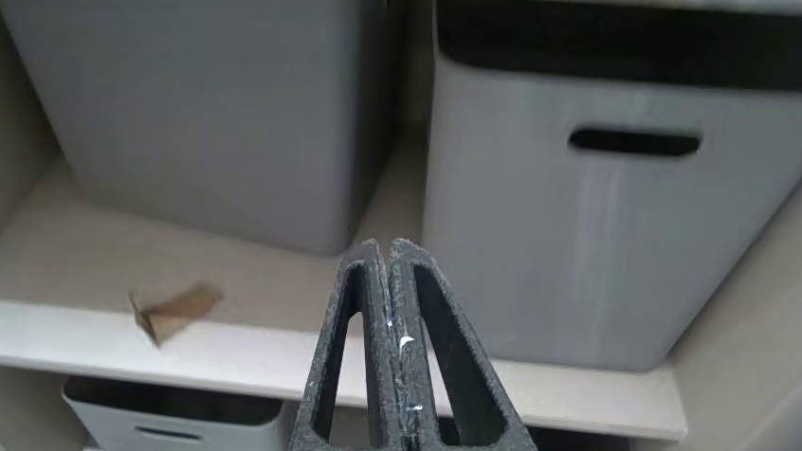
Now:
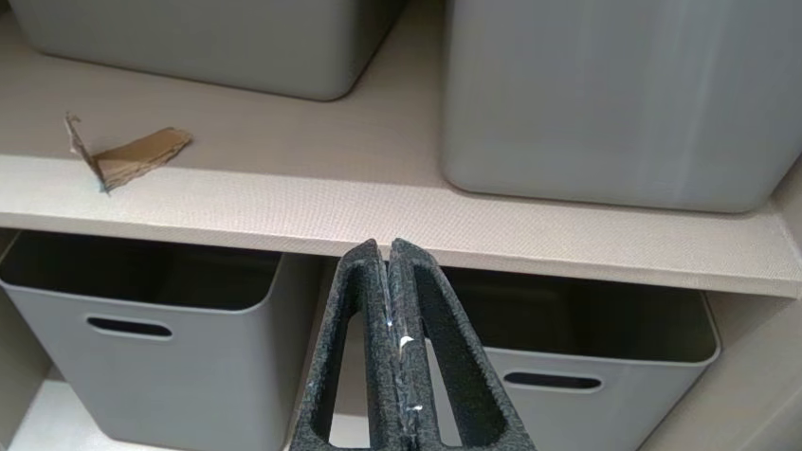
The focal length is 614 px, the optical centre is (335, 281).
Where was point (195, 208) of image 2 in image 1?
[225, 361]
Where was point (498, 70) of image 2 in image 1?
[451, 284]
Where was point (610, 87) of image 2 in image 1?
[533, 297]
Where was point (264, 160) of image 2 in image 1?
[277, 315]
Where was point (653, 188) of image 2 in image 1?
[573, 353]
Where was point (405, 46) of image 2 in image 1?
[390, 196]
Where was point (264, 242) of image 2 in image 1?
[277, 390]
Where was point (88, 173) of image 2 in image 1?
[140, 327]
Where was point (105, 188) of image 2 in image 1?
[156, 342]
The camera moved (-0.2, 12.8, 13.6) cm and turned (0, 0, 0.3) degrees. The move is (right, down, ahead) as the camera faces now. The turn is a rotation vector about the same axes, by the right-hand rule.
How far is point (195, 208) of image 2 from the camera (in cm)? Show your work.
Match in image 1: (225, 361)
Lens distortion: small
Without the rotation = (225, 361) rotated by (0, 0, -0.3) degrees = (225, 362)
Disparity in y = 362 - 208 = 154 px
Pixels from centre = 362 - 281 = 81 px
Depth = (focal length × move down - pixels from centre × move ahead) / disparity = (614 × 12.8 - 81 × 13.6) / 154 = (7859.2 - 1101.6) / 154 = 6757.6 / 154 = 43.9 cm
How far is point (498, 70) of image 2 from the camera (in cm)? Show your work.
Match in image 1: (451, 284)
Lens distortion: small
Without the rotation = (451, 284) rotated by (0, 0, -0.3) degrees = (451, 283)
Disparity in y = 283 - 70 = 213 px
Pixels from centre = 283 - 281 = 2 px
Depth = (focal length × move down - pixels from centre × move ahead) / disparity = (614 × 12.8 - 2 × 13.6) / 213 = (7859.2 - 27.2) / 213 = 7832 / 213 = 36.8 cm
